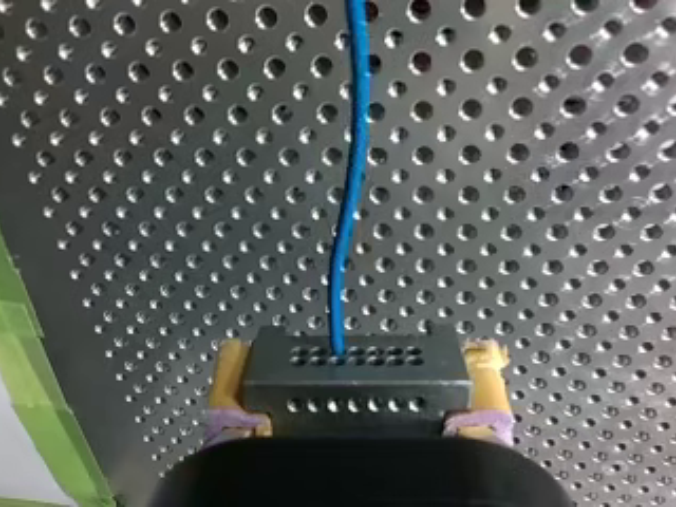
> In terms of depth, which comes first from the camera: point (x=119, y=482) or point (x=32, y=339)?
point (x=32, y=339)
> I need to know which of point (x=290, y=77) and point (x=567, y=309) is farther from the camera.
Point (x=567, y=309) lies farther out.
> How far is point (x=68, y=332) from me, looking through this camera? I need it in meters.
Looks like 0.382 meters.
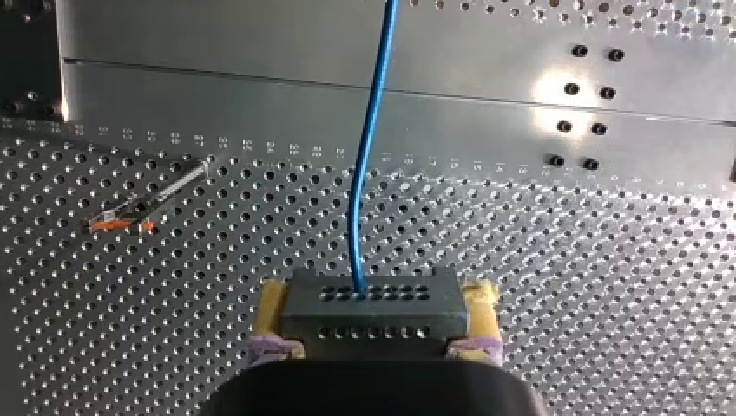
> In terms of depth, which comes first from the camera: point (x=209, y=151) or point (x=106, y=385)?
point (x=209, y=151)
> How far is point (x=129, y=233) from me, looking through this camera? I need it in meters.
Looks like 0.470 meters.
